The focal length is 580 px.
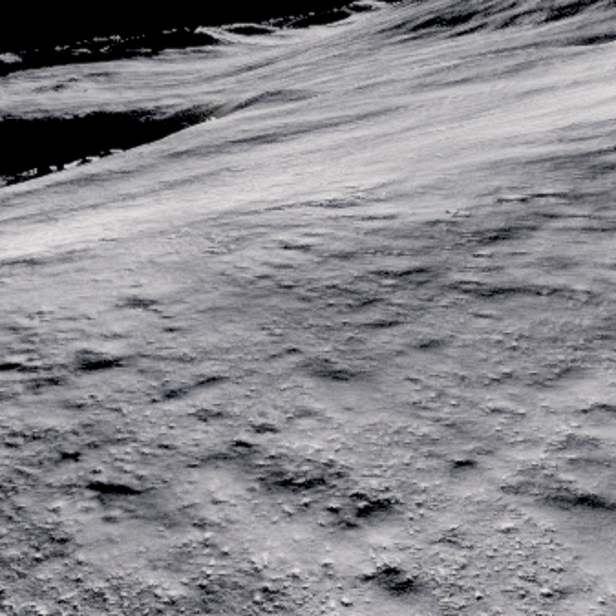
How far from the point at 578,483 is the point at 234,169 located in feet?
121

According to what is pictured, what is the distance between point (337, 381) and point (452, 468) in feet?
8.56

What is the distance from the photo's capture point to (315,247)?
16671mm

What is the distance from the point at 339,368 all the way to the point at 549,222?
812 cm

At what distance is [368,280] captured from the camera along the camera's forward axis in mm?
14055

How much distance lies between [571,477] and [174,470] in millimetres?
5128

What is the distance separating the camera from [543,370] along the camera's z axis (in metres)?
10.2

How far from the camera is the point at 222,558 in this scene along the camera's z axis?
7.34m

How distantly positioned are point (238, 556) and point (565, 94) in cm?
3992

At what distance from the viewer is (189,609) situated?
6.76 meters

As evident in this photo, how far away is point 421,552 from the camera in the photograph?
23.7 ft

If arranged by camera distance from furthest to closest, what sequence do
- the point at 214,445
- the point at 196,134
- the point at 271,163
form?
the point at 196,134 > the point at 271,163 > the point at 214,445

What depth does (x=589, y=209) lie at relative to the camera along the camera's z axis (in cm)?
1628

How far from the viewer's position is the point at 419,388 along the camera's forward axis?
10.0m

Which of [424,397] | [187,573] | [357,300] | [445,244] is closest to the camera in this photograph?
[187,573]

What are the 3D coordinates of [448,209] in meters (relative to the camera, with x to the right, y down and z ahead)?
(4.01, -3.02, 18.04)

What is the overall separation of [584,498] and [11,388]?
32.0 ft

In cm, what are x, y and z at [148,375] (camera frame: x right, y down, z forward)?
(-313, 128, 1124)

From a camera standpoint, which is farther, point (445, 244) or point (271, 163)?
point (271, 163)

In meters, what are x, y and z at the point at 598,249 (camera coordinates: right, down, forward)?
(6.14, -1.39, 13.95)

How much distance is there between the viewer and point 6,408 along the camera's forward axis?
10657 mm

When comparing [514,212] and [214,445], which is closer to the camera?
[214,445]

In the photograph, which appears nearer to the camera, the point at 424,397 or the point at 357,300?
the point at 424,397
